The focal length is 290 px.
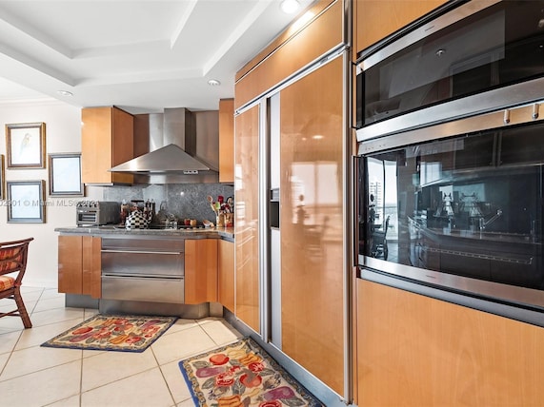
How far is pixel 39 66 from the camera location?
102 inches

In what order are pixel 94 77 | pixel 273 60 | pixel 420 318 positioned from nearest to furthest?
pixel 420 318 → pixel 273 60 → pixel 94 77

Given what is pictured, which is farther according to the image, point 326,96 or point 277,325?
point 277,325

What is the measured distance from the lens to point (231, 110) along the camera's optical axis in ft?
10.3

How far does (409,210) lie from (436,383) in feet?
2.09

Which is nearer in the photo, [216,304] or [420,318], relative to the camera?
[420,318]

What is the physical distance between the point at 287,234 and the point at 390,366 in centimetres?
87

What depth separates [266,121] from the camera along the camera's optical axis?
2018 millimetres

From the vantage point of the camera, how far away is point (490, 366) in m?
0.90

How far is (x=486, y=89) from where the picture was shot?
91cm

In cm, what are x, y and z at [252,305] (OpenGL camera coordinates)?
(-14, -78, -223)

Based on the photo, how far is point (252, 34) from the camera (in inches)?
75.0

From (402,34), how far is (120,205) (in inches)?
144

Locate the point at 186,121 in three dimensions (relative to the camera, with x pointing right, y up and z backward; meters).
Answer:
(-1.01, 0.97, -3.48)

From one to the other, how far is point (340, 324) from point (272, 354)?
0.93m

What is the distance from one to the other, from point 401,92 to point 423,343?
38.9 inches

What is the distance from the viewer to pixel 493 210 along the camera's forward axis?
899 mm

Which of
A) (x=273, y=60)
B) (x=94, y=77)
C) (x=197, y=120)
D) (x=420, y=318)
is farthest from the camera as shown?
(x=197, y=120)

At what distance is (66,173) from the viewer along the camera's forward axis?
12.8 ft

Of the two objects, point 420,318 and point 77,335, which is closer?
point 420,318

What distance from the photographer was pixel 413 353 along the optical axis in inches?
44.1

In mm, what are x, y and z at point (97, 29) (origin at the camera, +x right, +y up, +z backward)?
(-1302, 1300, -2237)

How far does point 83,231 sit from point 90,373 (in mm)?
1612
